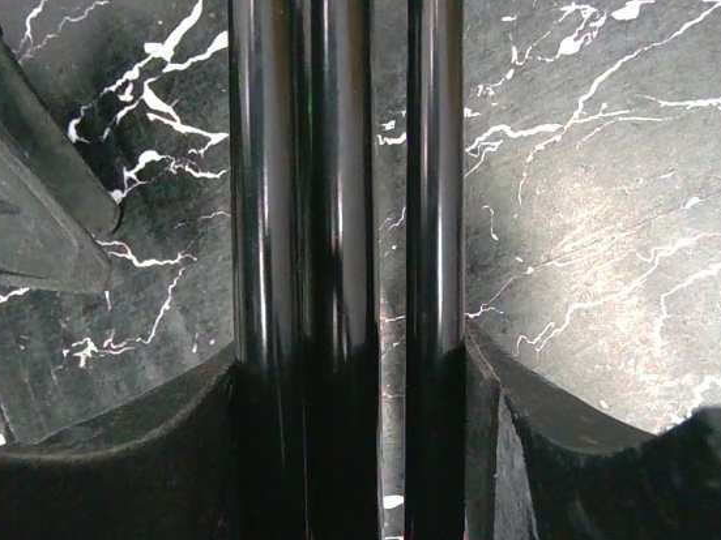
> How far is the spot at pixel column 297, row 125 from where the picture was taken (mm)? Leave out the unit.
106
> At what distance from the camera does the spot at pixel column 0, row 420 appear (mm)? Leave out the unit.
270
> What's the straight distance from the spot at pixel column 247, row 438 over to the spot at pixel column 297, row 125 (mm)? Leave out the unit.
58
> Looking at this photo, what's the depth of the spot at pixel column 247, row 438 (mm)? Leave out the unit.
104
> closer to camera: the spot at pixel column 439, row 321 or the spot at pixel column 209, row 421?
spot at pixel column 209, row 421
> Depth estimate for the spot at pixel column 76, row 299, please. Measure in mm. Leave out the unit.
252
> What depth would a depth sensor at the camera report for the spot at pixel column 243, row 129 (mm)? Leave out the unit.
101
